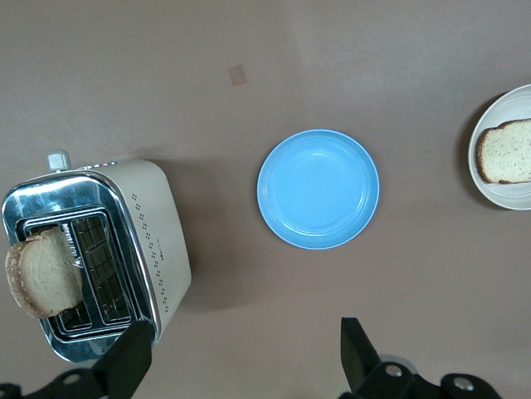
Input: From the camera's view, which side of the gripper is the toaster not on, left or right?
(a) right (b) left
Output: (a)
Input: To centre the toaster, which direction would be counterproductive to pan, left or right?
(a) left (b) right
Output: (b)
